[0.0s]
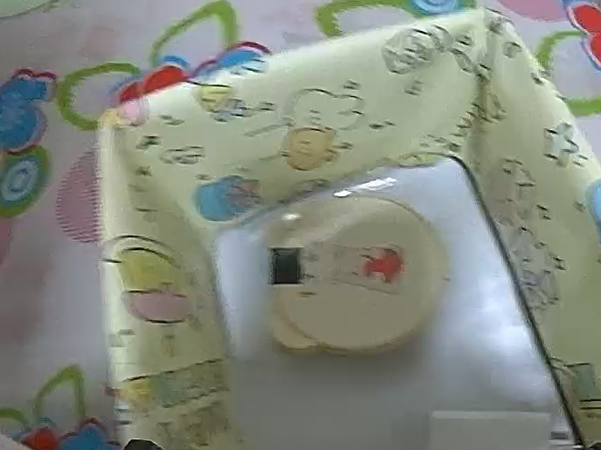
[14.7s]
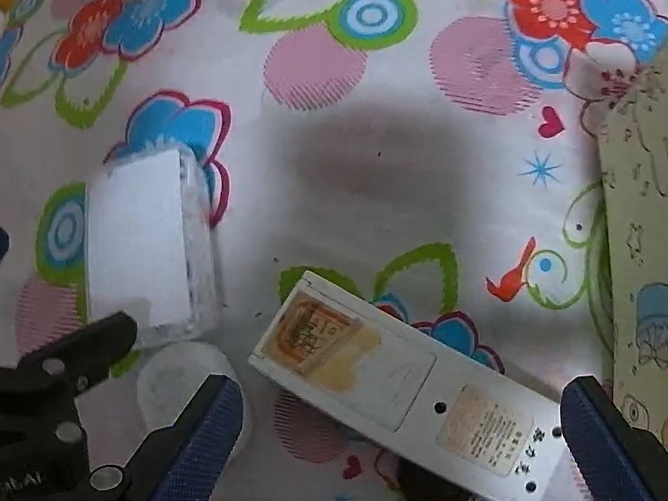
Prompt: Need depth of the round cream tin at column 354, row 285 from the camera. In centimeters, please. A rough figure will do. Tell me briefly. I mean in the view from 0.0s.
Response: It's 24 cm away.

